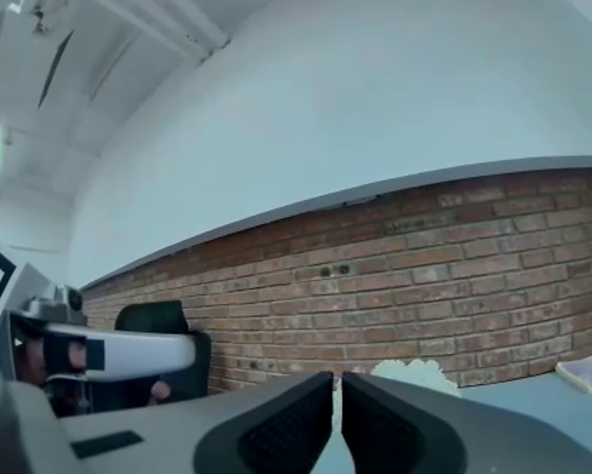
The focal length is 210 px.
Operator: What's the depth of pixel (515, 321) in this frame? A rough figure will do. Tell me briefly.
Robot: In camera coordinates, pixel (515, 321) has a depth of 41 centimeters.
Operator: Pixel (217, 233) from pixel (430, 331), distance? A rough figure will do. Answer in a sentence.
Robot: Pixel (430, 331) lies at a distance from pixel (217, 233) of about 90 centimeters.
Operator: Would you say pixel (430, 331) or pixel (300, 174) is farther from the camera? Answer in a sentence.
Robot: Checking pixel (430, 331) against pixel (300, 174), the farther from the camera turns out to be pixel (300, 174).
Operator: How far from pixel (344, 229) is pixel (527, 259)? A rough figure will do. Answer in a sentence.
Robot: Measured in 3D, the distance from pixel (527, 259) to pixel (344, 229) is 62 centimeters.
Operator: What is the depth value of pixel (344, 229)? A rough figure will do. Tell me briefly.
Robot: From the lens, pixel (344, 229) is about 75 centimeters away.
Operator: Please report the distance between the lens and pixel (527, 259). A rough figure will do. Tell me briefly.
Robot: The picture puts pixel (527, 259) at a depth of 43 centimeters.
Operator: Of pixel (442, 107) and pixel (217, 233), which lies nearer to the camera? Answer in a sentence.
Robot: Of pixel (442, 107) and pixel (217, 233), the lower depth value goes to pixel (442, 107).
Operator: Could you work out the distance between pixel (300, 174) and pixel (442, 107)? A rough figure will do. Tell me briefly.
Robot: distance from pixel (300, 174) to pixel (442, 107) is roughly 50 centimeters
